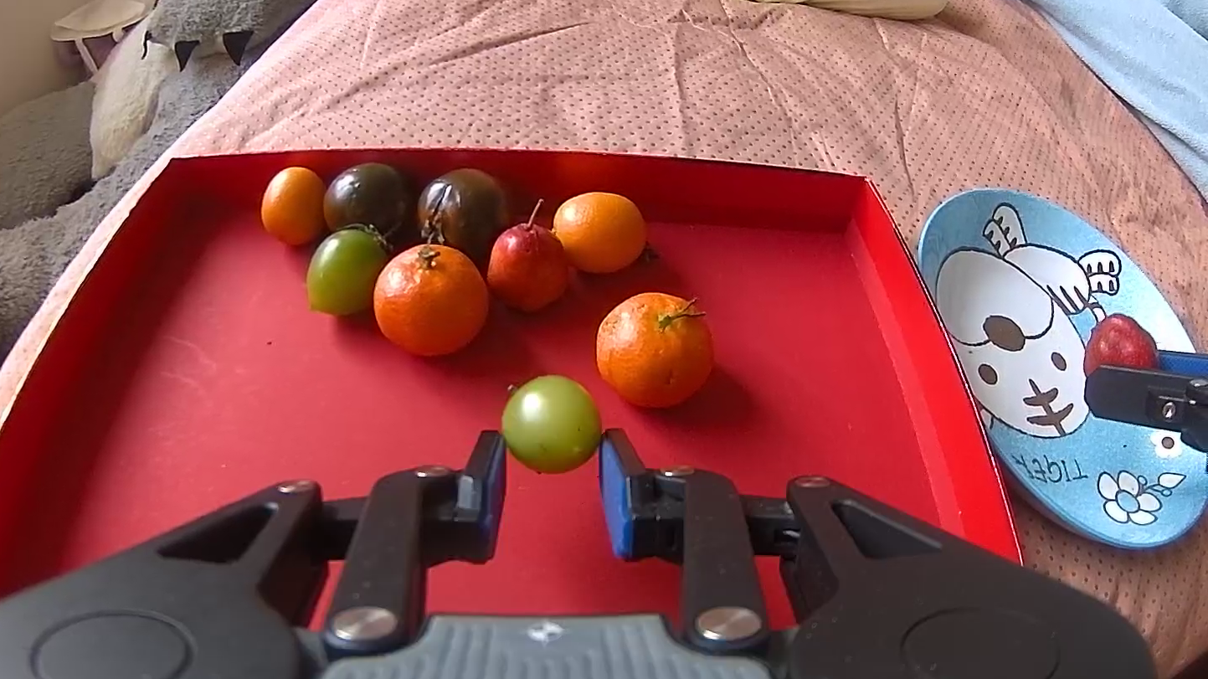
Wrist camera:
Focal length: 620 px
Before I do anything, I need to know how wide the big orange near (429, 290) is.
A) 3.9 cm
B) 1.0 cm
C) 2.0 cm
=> A
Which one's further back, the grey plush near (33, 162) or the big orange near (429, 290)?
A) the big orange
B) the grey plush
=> B
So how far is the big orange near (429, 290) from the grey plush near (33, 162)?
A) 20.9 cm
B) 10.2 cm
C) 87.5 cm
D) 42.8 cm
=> C
